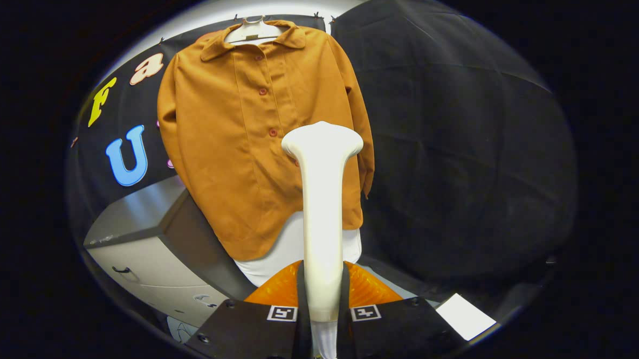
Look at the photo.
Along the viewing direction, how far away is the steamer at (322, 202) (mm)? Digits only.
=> 128
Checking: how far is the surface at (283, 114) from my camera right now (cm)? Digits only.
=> 32.3
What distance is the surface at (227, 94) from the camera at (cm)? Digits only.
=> 26.9
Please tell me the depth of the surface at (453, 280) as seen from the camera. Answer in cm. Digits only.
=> 51.9
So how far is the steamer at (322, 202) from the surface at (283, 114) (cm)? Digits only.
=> 26.7
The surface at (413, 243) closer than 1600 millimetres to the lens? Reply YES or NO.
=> YES
